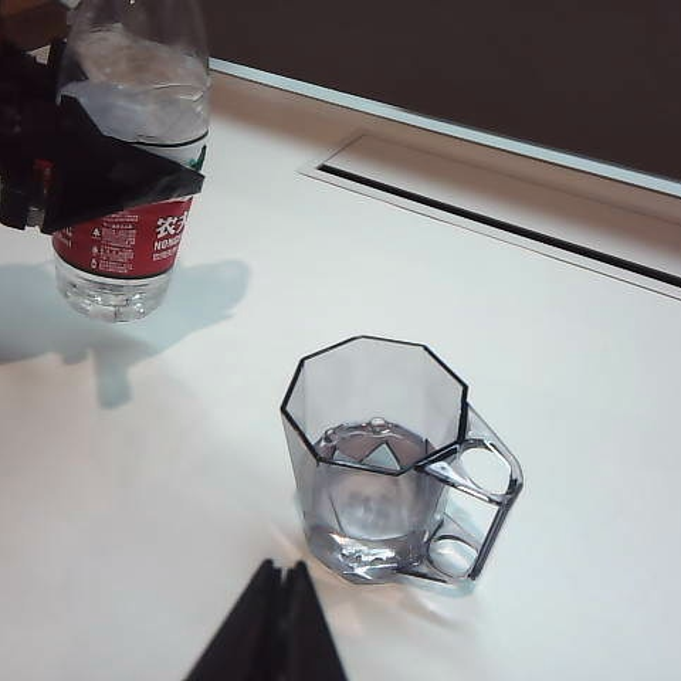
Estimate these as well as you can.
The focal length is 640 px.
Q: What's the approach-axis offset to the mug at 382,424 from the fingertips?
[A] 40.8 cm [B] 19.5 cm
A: [B]
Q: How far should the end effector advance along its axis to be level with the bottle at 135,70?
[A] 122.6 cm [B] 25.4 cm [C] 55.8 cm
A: [B]
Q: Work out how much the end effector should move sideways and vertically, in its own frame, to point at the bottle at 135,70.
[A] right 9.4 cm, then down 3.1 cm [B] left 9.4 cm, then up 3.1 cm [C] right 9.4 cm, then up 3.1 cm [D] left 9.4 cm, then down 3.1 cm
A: [B]
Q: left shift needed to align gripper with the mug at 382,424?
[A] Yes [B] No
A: [B]
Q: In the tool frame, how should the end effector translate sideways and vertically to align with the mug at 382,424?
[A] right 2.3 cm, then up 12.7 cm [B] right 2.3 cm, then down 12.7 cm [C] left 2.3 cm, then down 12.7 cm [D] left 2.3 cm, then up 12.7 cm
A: [B]
